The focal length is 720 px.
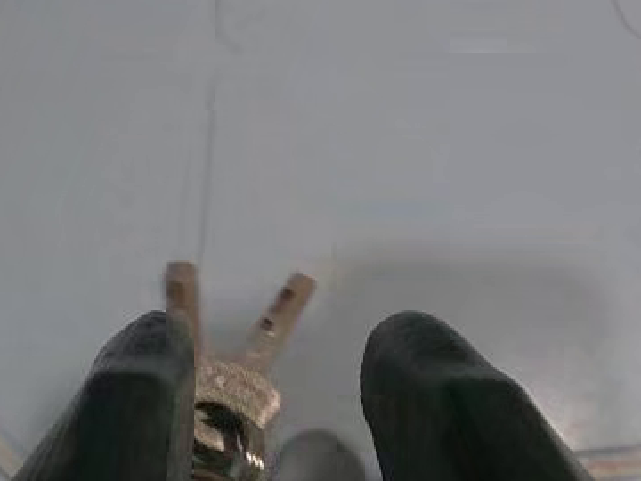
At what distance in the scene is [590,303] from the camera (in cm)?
14.3

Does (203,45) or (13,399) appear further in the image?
(203,45)

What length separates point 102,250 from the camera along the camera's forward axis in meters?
0.134

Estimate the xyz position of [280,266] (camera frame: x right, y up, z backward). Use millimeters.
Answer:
(-8, -5, -138)

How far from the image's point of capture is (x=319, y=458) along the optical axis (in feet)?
0.370

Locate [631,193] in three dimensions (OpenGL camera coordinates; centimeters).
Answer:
(6.6, 1.0, -16.6)

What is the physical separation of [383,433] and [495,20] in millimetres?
143

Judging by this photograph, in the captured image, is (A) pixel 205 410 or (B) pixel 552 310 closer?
(A) pixel 205 410

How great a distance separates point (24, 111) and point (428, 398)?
0.393 feet

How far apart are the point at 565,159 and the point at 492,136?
0.054 feet

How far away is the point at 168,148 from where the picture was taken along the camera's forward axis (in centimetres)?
15.6

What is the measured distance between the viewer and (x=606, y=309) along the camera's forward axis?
0.142 m

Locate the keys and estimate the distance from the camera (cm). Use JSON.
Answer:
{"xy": [234, 399], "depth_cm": 11.3}

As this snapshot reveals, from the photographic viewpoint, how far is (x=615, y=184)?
16.7 cm

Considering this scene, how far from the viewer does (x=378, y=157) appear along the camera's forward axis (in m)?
0.163

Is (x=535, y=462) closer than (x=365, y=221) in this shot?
Yes

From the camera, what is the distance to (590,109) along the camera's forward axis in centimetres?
18.5

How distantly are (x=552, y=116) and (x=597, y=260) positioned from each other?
4.5cm
